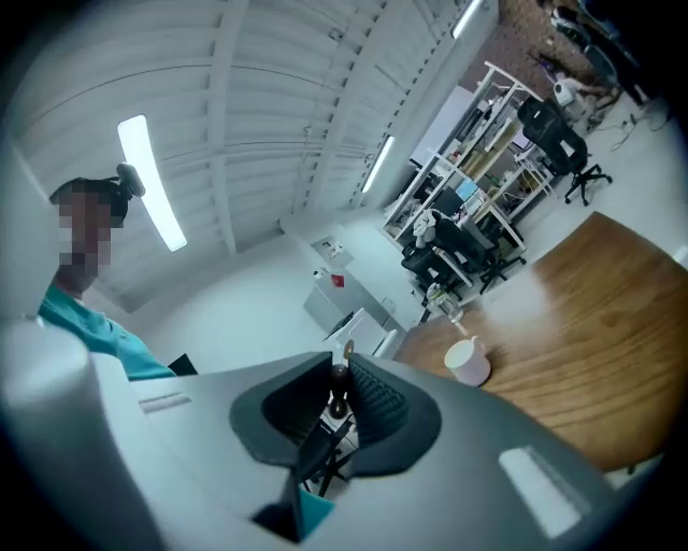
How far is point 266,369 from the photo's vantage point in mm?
73

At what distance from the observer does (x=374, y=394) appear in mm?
77

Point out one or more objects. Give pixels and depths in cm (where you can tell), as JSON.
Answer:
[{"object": "spoon", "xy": [340, 380], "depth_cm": 9.8}, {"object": "cup", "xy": [467, 362]}]

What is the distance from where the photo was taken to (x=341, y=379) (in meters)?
0.10

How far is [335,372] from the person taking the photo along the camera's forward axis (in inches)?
3.91

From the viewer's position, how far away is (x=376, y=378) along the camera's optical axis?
3.00 inches

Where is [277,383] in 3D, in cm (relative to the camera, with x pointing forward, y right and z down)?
(6.2, -3.0, 5.1)

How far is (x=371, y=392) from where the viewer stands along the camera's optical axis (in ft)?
0.26

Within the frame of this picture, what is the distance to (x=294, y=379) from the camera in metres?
0.07

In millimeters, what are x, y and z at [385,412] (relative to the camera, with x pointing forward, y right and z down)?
(68, 22, 75)

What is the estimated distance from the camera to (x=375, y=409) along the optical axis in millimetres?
75
